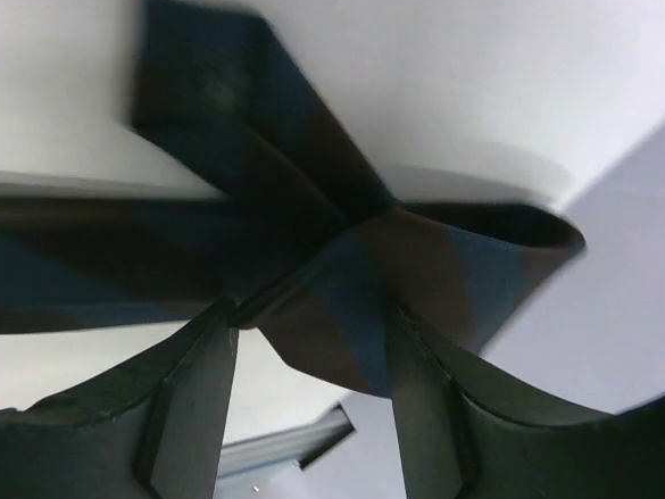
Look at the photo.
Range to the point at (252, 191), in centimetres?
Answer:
12.1 centimetres
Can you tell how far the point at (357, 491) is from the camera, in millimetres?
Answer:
411 millimetres
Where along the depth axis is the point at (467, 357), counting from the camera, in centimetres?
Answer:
9.5 centimetres
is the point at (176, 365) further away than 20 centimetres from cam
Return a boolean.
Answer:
false
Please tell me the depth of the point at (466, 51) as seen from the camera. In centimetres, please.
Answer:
11.8 centimetres
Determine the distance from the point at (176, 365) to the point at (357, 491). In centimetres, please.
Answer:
37.3 centimetres
